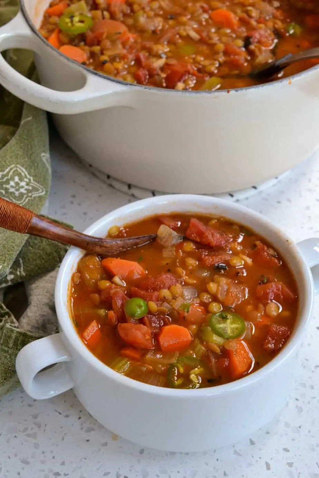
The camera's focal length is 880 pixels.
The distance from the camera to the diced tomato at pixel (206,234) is 443mm.
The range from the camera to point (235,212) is 448mm.
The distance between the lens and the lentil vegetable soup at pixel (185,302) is 418mm.
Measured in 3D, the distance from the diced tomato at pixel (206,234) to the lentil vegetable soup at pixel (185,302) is 43mm.
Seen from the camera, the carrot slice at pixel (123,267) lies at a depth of 432mm.
